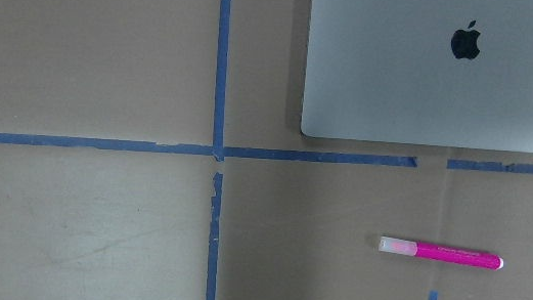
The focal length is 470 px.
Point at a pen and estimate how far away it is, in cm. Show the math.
Location: (441, 255)
Endpoints: (379, 242), (503, 263)
Apparent size = sqrt((503 - 379)^2 + (263 - 242)^2) = 126 px
Physical size: about 13.4 cm
Distance = focal length * physical size / apparent size = 470 * 13.4 / 126 = 50.0 cm
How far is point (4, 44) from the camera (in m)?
0.456
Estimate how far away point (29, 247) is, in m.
0.487
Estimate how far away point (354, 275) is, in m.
0.506
